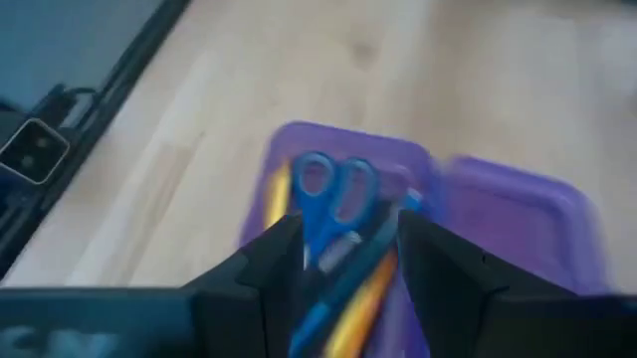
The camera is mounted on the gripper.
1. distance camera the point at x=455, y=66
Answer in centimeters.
34.8
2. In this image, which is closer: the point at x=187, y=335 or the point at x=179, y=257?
point at x=187, y=335
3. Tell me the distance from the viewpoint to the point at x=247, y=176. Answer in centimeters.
28.1
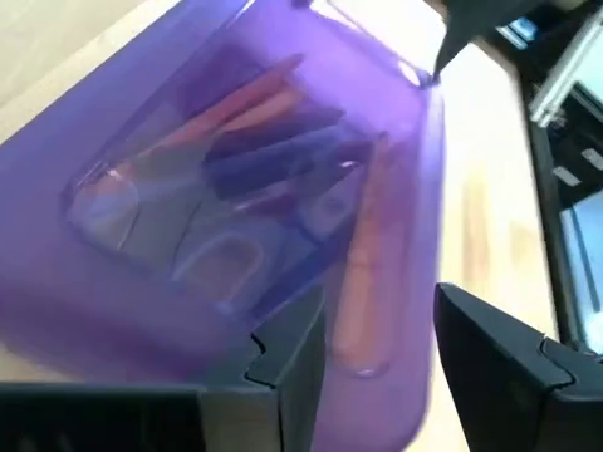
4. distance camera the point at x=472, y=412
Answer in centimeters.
7.8
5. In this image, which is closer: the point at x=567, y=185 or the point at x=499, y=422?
point at x=499, y=422
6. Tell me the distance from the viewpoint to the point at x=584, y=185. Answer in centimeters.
57.1
